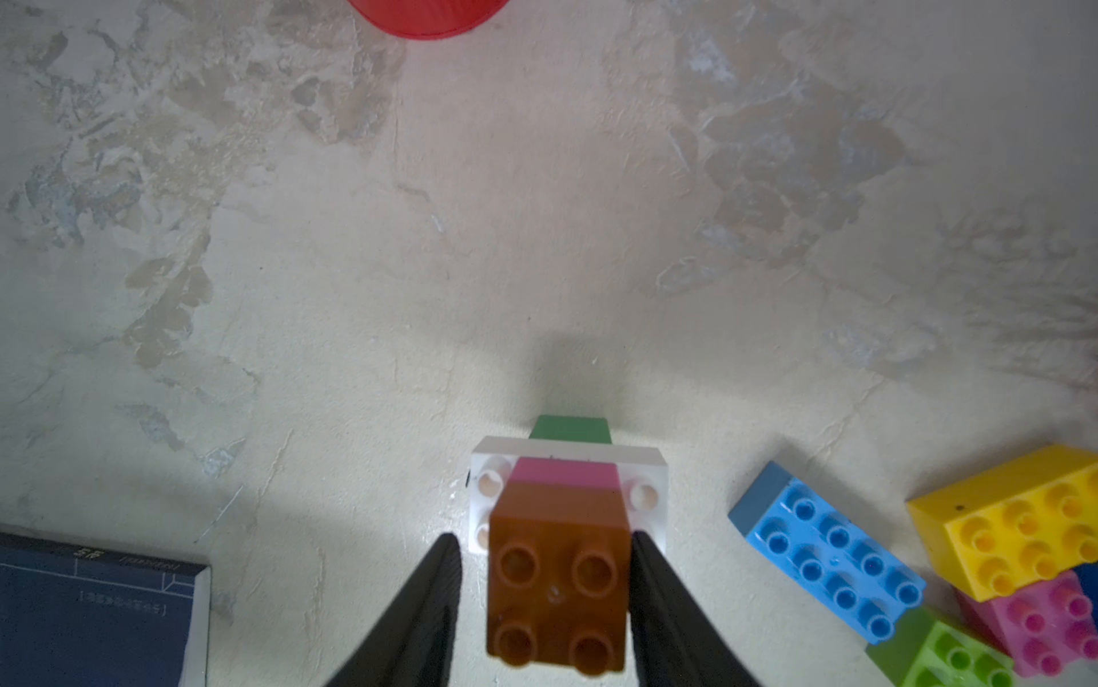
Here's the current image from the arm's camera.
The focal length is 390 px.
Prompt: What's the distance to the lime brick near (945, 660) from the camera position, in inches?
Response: 5.9 inches

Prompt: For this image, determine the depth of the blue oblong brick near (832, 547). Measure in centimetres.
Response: 15.2 centimetres

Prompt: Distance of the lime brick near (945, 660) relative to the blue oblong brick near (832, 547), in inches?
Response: 2.3 inches

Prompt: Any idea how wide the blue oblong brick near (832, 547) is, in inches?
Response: 1.2 inches

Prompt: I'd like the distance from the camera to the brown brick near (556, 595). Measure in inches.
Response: 3.3 inches

